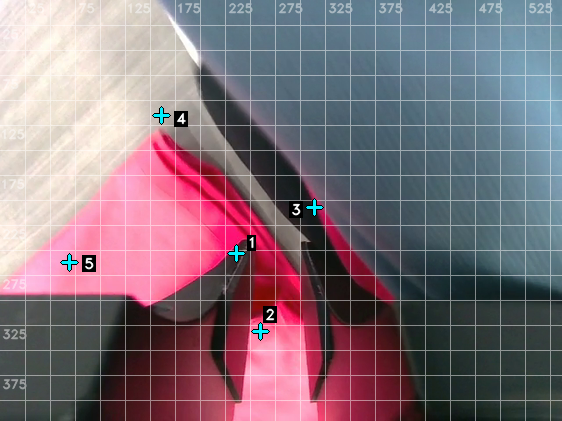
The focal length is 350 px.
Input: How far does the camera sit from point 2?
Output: 17.3 cm or so.
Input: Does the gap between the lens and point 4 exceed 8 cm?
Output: yes
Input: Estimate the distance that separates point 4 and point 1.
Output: ~8.8 cm
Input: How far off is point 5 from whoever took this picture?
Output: That's 19.5 cm.
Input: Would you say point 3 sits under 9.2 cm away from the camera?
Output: no
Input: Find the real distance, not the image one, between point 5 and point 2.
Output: Somewhere around 11.7 cm.
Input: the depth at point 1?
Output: Looks like 12.7 cm.
